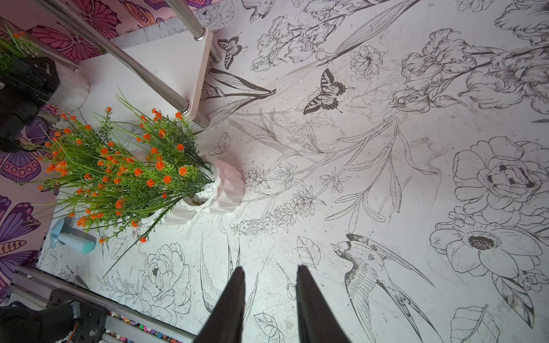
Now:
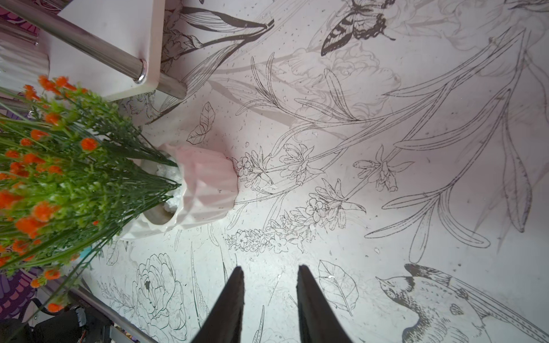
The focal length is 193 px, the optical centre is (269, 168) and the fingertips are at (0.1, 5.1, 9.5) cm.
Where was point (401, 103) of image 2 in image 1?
[345, 145]
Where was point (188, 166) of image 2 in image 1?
[220, 169]
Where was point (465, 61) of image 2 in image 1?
[373, 128]
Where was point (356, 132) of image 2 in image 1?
[321, 159]
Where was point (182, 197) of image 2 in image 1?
[216, 188]
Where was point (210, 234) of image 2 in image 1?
[219, 224]
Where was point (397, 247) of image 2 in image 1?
[342, 224]
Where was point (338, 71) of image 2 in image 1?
[312, 124]
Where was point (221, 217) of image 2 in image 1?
[230, 210]
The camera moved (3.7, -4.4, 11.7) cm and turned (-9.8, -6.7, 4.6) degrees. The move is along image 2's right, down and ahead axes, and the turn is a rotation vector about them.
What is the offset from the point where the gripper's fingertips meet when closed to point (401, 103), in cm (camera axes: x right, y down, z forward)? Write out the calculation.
Match in image 1: (345, 145)
Lens distortion: small
Without the rotation = (345, 145) rotated by (9.8, 6.7, -4.6) degrees = (372, 100)
Parallax in x = 372 - 401 = -29 px
Pixels from centre = 372 - 269 = 103 px
Depth = (focal length * move right - pixels from centre * move ahead) / parallax = (193 * 3.7 - 103 * 11.7) / (-29) = (714.1 - 1205.1) / (-29) = -491 / (-29) = 16.9 cm
Right of the camera: about 11.6 cm
Down from the camera: about -5.2 cm
From the fingertips = (right, down, depth) - fingertips = (11.6, -5.2, 16.9) - (0.1, 5.1, 9.5) = (11.5, -10.3, 7.4) cm
Would the fingertips close on that exact spot? no
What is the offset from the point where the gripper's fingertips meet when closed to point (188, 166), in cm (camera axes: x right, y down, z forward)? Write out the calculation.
Match in image 1: (220, 169)
Lens distortion: small
Without the rotation = (220, 169) rotated by (9.8, 6.7, -4.6) degrees = (242, 139)
Parallax in x = 242 - 188 = 54 px
Pixels from centre = 242 - 269 = -27 px
Depth = (focal length * move right - pixels from centre * move ahead) / parallax = (193 * 3.7 - (-27) * 11.7) / 54 = (714.1 - (-315.9)) / 54 = 1030 / 54 = 19.1 cm
Right of the camera: about -7.9 cm
Down from the camera: about -0.1 cm
From the fingertips = (right, down, depth) - fingertips = (-7.9, -0.1, 19.1) - (0.1, 5.1, 9.5) = (-8.0, -5.2, 9.6) cm
Would the fingertips close on that exact spot? no
